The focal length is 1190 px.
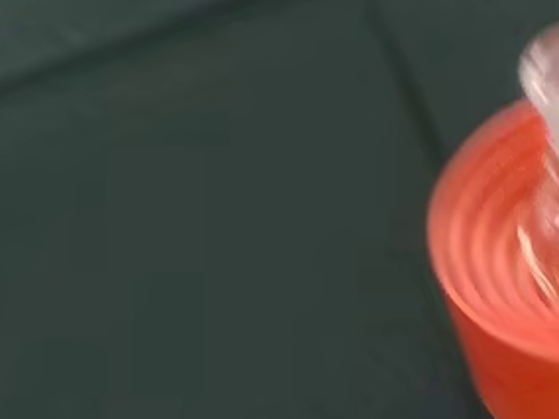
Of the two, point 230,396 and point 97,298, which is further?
point 97,298

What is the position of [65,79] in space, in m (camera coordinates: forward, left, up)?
(0.480, 0.083, 0.051)

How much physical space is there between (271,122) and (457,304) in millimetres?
160

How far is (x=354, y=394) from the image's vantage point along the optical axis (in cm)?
33.0

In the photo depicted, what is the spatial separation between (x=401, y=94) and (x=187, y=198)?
0.08 meters

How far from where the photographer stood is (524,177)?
307mm

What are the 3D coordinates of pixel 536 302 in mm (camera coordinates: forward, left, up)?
(284, -62, -22)

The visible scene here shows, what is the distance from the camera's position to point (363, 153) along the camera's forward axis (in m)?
0.40

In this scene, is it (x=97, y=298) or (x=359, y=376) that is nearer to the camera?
(x=359, y=376)

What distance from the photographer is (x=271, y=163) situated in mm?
408

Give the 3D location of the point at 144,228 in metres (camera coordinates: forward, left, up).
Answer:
(0.405, 0.045, -0.006)

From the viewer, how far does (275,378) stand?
1.124ft

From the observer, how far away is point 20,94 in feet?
1.58

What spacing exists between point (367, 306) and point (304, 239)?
1.49 inches

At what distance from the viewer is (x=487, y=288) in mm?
287

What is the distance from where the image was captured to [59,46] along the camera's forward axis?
497mm

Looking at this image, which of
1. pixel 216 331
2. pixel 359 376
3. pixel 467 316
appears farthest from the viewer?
pixel 216 331

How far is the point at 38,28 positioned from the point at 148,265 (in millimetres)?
162

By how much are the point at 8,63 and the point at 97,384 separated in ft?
0.61

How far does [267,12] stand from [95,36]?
0.07 metres

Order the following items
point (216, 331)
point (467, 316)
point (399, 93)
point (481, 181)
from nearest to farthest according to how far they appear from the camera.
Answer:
point (467, 316) → point (481, 181) → point (216, 331) → point (399, 93)

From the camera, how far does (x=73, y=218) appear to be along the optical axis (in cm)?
41.9
